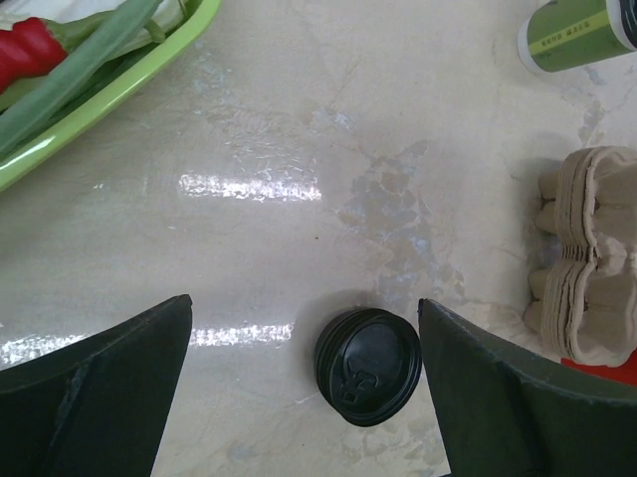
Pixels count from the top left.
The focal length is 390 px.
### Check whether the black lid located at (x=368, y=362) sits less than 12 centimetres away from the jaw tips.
No.

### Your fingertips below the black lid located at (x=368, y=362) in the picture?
No.

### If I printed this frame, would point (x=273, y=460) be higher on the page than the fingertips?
No.

